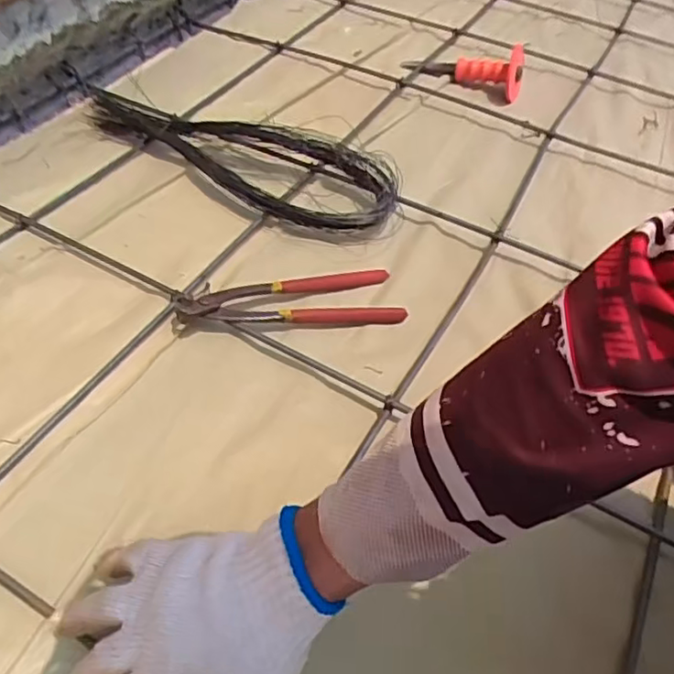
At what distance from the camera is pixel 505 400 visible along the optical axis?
0.28 meters

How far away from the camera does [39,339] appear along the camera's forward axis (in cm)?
58.1

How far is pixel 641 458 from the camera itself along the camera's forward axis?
10.56 inches

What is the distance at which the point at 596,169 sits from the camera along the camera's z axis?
33.58 inches

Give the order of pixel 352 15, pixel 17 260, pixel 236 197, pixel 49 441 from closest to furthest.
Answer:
1. pixel 49 441
2. pixel 17 260
3. pixel 236 197
4. pixel 352 15

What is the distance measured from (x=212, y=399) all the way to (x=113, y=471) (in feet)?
0.32

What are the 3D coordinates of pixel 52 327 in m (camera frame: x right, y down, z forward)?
(-0.272, -0.009, 0.592)

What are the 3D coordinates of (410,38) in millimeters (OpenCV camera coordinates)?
(124, -503, 1042)

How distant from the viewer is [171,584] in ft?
1.17

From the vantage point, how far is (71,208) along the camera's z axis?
0.70 metres

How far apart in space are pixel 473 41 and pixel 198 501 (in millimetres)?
917

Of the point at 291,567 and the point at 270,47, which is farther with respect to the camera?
the point at 270,47

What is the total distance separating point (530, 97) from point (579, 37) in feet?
0.86

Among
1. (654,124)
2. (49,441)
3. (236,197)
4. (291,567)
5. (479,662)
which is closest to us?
(291,567)

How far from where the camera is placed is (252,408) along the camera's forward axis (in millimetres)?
530

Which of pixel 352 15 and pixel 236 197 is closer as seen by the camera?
pixel 236 197

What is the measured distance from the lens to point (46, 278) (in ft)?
2.05

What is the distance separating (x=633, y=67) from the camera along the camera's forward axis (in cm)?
104.4

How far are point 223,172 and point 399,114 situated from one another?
0.29m

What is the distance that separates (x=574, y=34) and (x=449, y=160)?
51.8 cm

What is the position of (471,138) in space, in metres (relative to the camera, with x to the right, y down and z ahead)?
(0.187, -0.276, 0.862)

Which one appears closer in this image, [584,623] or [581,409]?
[581,409]

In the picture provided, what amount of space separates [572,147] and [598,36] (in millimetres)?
431
